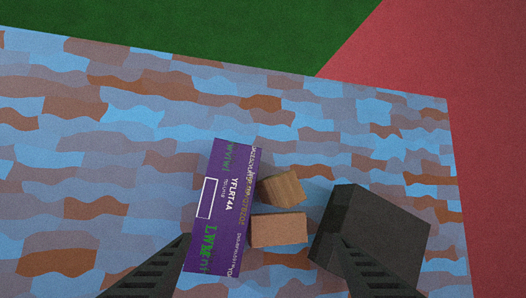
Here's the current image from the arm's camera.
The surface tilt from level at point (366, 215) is 0 degrees.
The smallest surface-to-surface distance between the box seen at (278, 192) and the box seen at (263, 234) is 1 centimetre.
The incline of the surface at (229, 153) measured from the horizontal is 0 degrees.
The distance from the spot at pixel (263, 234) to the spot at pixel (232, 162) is 8 centimetres.
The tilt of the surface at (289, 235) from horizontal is 0 degrees.
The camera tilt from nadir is 17 degrees.
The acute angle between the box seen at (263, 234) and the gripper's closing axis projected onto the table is 3 degrees.
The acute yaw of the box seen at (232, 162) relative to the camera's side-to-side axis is 80 degrees.
